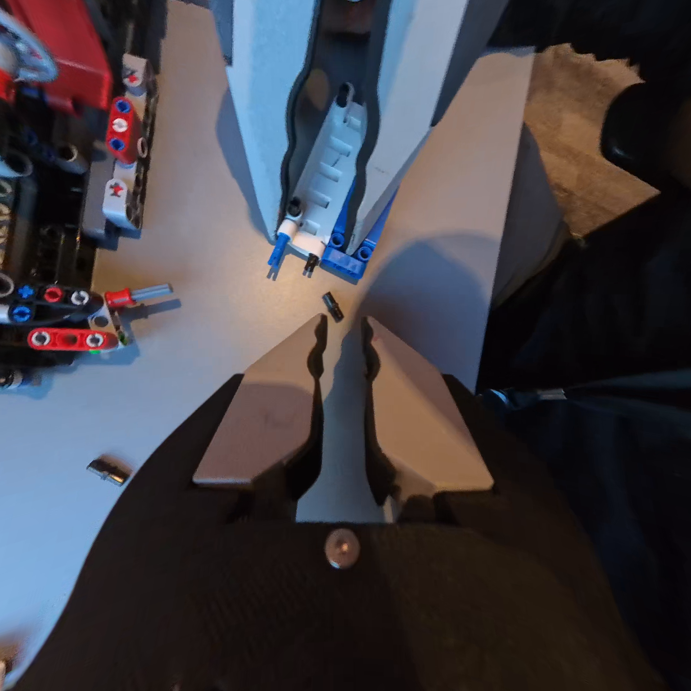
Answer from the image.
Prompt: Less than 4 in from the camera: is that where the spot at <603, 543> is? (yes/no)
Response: no

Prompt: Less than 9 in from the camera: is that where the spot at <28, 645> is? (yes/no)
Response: yes

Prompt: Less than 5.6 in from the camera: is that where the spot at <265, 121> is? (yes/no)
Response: yes

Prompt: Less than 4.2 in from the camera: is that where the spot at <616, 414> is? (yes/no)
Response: no

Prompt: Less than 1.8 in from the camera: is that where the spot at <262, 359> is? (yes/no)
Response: no

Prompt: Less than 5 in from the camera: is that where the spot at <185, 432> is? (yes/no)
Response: yes

